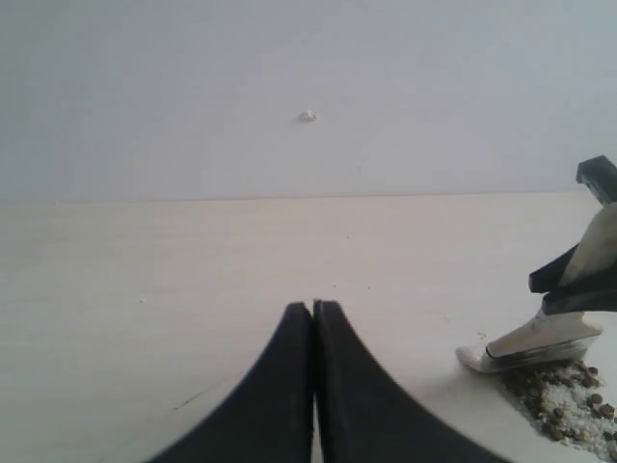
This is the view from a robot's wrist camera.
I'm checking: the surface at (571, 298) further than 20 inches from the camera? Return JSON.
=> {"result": false}
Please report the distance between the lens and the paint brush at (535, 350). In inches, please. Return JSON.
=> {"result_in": 16.0}
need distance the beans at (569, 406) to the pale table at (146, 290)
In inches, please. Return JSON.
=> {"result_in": 15.7}
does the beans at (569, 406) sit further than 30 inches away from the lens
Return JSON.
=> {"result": false}
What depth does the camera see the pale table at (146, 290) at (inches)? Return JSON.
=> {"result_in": 19.3}
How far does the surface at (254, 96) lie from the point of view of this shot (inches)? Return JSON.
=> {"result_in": 24.6}
